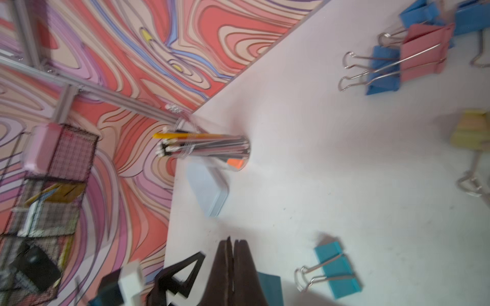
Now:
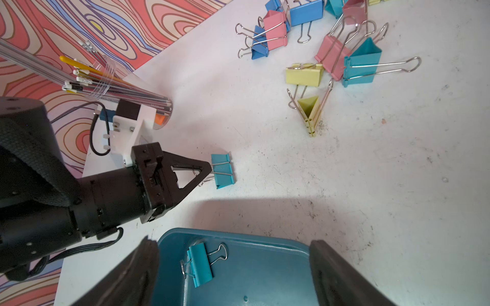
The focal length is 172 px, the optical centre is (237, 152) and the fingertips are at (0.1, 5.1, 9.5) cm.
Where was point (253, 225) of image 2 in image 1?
out of view
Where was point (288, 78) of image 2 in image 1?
[458, 139]
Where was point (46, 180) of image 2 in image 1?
out of view
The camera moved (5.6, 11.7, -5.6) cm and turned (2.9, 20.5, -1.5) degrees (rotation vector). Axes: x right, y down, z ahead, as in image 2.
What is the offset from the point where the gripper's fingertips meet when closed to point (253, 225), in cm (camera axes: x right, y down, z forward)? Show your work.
In image 1: out of view, so can't triangulate
Depth ≈ 25.7 cm
Right of the camera ≈ 2.4 cm
Down from the camera ≈ 10.1 cm
From the fingertips = (right, down, depth) − fingertips = (2.4, 10.1, 25.7) − (0.1, 5.1, 9.5) = (2.3, 5.0, 16.2) cm
Between the fingers? no
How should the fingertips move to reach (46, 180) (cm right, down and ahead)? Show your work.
In image 1: out of view, so can't triangulate
Depth ≈ 13.7 cm
Right of the camera ≈ -15.3 cm
Down from the camera ≈ 2.0 cm
From the fingertips = (right, down, depth) − fingertips = (-15.3, 2.0, 13.7) − (0.1, 5.1, 9.5) = (-15.4, -3.1, 4.2) cm
Between the fingers? no
